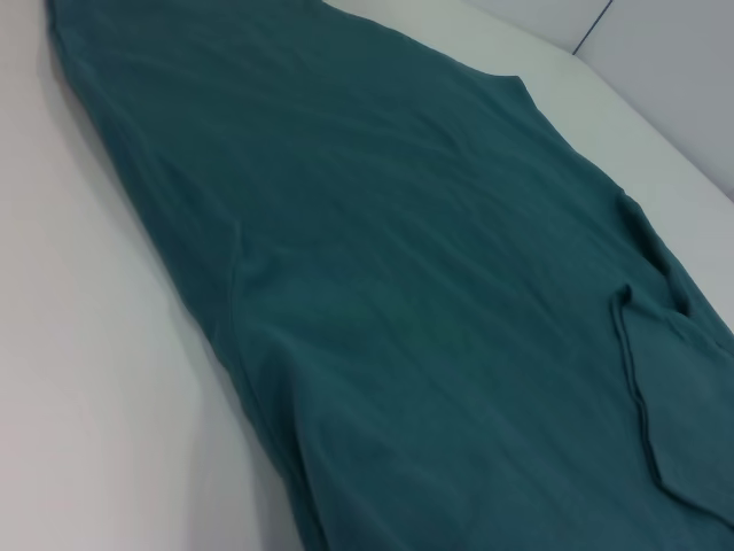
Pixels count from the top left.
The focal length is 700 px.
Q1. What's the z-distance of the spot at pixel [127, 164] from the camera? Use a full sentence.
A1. From where the picture was taken, the spot at pixel [127, 164] is about 31.9 cm away.

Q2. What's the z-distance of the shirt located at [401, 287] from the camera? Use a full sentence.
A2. From where the picture was taken, the shirt located at [401, 287] is about 36.2 cm away.

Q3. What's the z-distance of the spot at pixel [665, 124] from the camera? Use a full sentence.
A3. From where the picture was taken, the spot at pixel [665, 124] is about 109.2 cm away.

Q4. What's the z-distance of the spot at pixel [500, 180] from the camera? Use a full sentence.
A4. From where the picture was taken, the spot at pixel [500, 180] is about 56.3 cm away.

